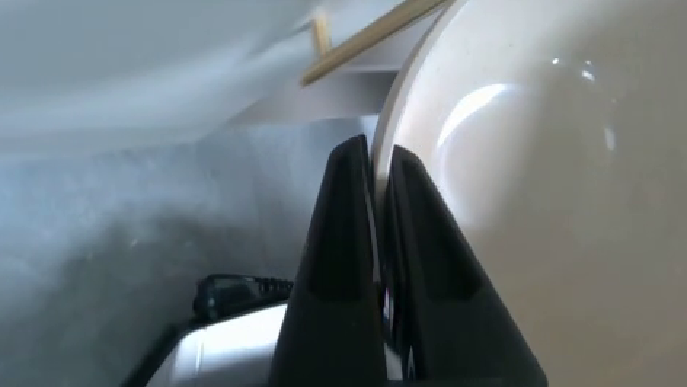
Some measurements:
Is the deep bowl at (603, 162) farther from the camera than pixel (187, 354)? No.
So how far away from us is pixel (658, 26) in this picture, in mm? Roughly 161 millimeters.
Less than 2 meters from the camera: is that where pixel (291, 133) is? Yes.
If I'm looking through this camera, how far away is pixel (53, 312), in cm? Looks like 69.6 centimeters.
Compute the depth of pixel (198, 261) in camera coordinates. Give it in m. 0.807 meters.
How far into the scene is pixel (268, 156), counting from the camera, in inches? Looks like 34.0 inches.
